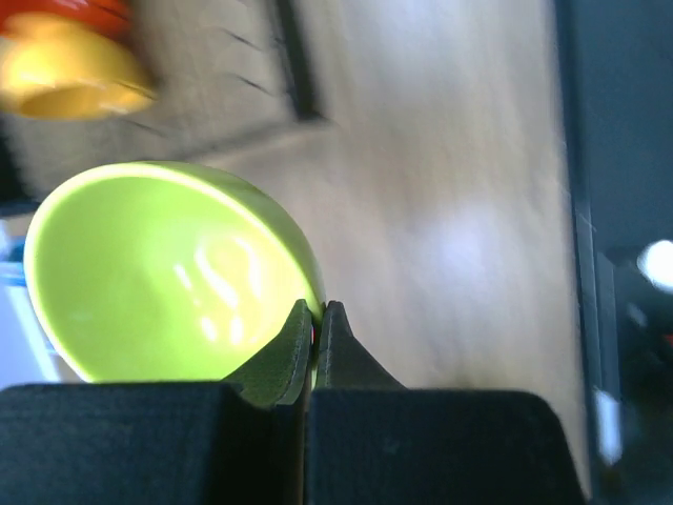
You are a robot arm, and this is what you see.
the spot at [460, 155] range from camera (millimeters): 302
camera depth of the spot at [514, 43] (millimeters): 268
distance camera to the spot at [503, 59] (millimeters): 273
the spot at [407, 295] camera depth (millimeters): 350
